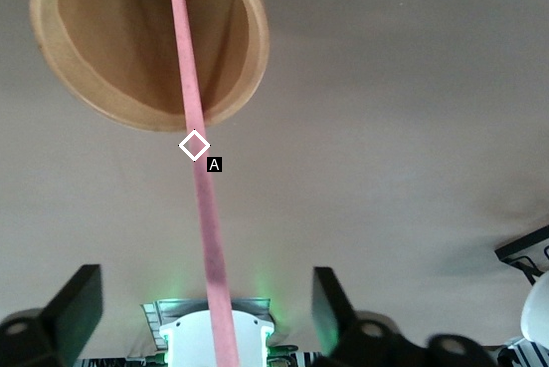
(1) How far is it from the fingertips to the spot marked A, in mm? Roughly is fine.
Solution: 61 mm in a straight line.
